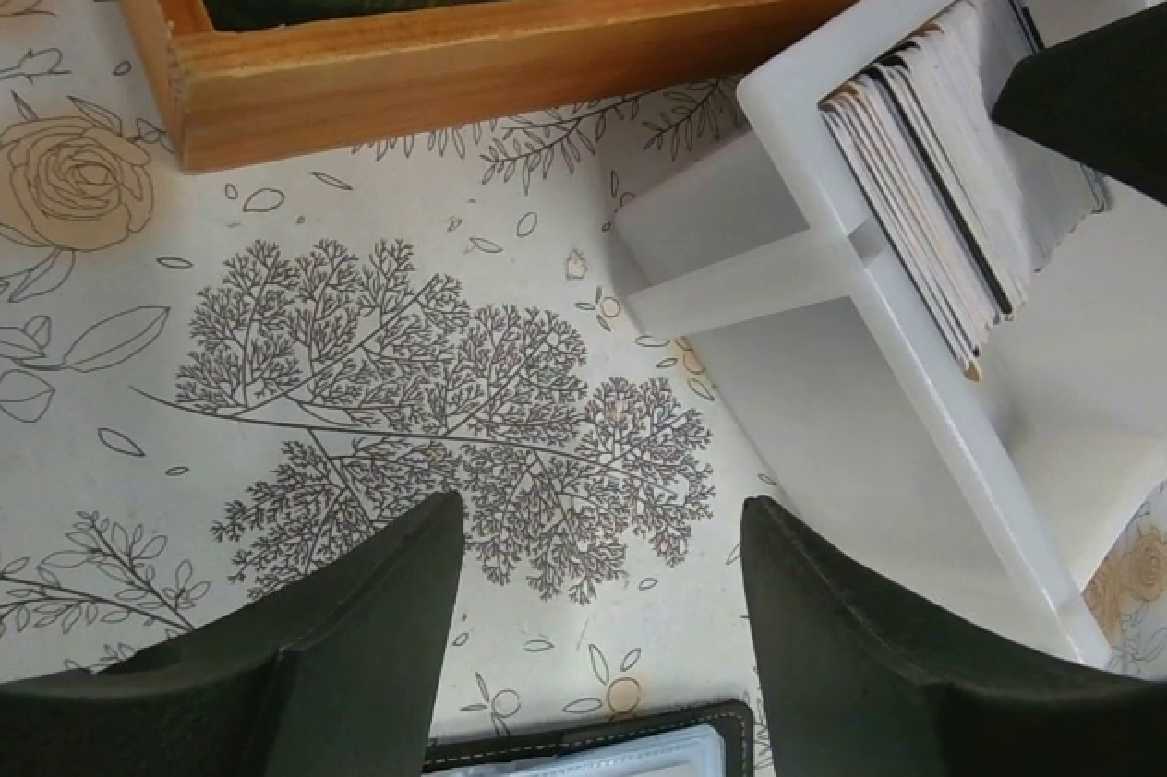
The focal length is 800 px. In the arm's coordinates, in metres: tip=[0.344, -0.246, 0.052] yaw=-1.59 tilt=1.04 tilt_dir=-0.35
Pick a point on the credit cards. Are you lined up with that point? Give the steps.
Credit cards: at (937, 163)
Spot straight below the gripper: (514, 503)
Error right in the image ≈ 0.049 m
Error up in the image ≈ 0.063 m
Image right, in the arm's axes = (cos(yaw), sin(yaw)) = (cos(-1.59), sin(-1.59)) = (-0.019, -1.000)
Image up, in the arm's axes = (-sin(yaw), cos(yaw)) = (1.000, -0.019)
Move = error right × image right + error up × image up = 0.049 × (-0.019, -1.000) + 0.063 × (1.000, -0.019) = (0.062, -0.050) m
Goal = tip + move = (0.344, -0.246) + (0.062, -0.050) = (0.406, -0.296) m
Distance to move = √(0.062² + (-0.050)²) = 0.080 m
Lined up (within 0.02 m)? 0.080 ≥ 0.02, so no
